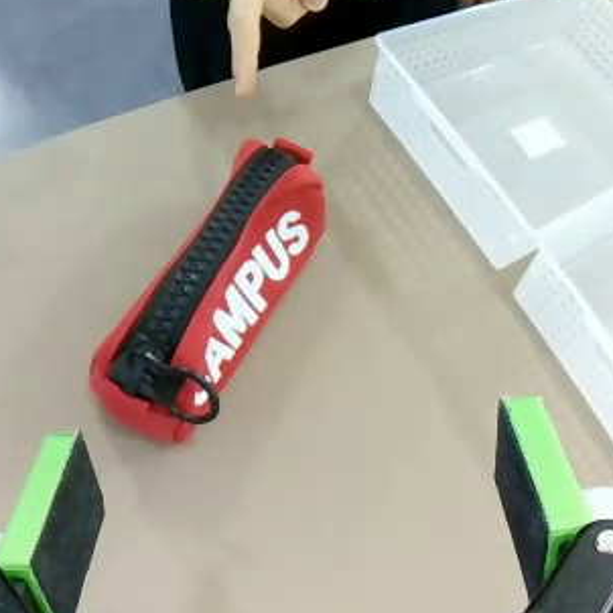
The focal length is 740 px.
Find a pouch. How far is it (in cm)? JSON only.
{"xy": [208, 293], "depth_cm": 42.8}
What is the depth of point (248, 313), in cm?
49.2
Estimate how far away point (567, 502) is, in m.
0.10
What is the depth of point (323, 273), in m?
0.55
